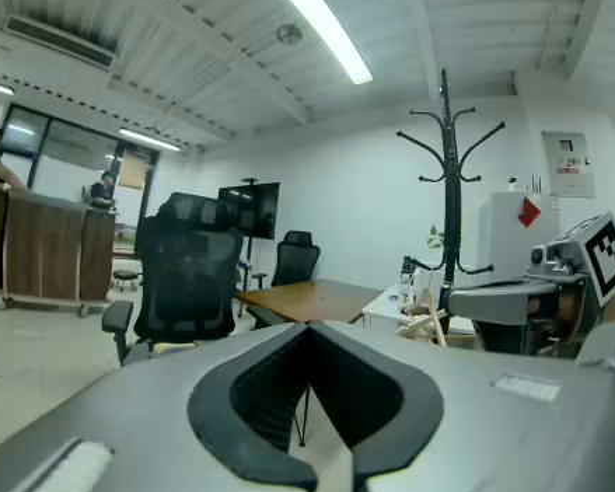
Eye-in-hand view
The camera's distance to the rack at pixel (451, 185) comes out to 616 mm.
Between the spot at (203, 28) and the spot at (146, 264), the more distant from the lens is the spot at (203, 28).
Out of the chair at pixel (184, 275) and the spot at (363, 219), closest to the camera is the chair at pixel (184, 275).
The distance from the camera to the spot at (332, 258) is 2358 mm.
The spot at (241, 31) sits 1255 mm from the camera.
